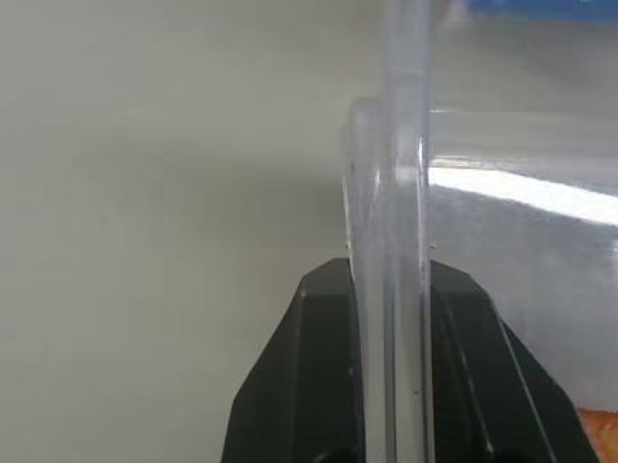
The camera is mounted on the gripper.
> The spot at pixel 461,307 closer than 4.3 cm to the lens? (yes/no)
no
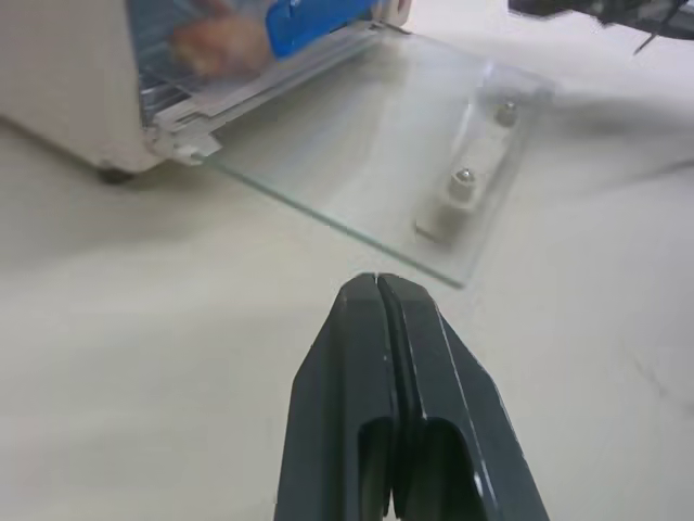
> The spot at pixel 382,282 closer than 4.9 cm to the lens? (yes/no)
no
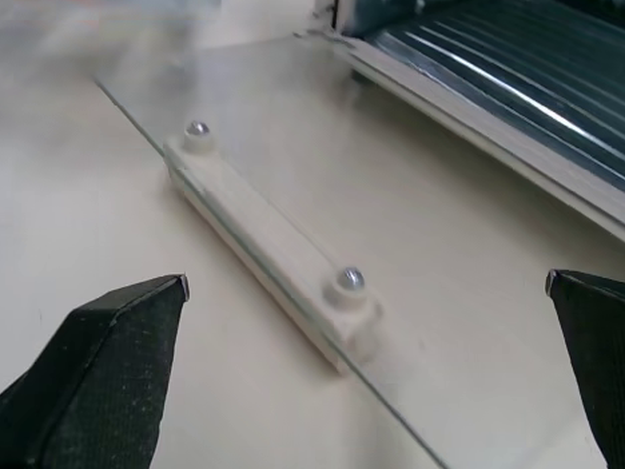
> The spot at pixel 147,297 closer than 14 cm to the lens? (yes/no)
yes
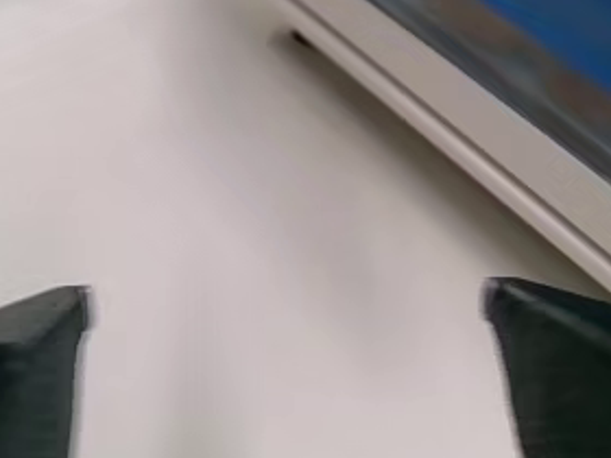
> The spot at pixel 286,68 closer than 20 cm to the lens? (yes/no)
no
